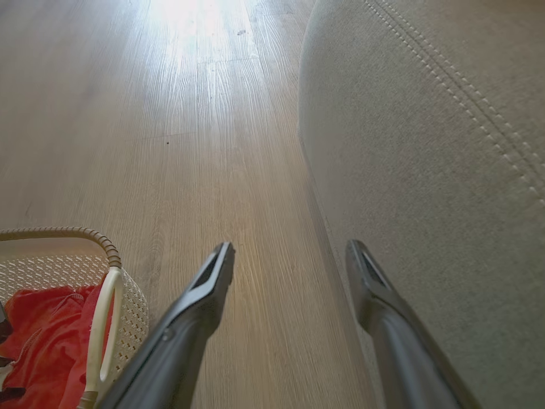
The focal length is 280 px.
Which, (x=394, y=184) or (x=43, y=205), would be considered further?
(x=43, y=205)

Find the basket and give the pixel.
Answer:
[38, 233]

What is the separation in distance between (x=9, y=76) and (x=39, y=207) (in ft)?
1.89

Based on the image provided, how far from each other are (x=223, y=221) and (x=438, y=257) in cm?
37.8

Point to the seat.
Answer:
(463, 170)

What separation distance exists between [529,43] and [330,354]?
1.213ft

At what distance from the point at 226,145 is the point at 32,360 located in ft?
1.48

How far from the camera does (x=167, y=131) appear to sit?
637 mm

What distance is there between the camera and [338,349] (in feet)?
1.21

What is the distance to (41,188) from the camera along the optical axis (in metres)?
0.56

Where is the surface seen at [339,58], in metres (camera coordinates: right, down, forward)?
(0.063, -0.137, 0.259)

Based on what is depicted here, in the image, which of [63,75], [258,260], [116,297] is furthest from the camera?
[63,75]

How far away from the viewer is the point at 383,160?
0.677 ft

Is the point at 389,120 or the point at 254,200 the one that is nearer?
the point at 389,120

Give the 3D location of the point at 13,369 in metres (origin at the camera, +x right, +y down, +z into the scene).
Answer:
(-0.319, 0.204, 0.346)

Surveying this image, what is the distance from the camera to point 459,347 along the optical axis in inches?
5.73

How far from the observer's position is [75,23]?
1.01 meters

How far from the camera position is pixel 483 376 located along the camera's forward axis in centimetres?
13.1

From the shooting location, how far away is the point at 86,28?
3.211 ft
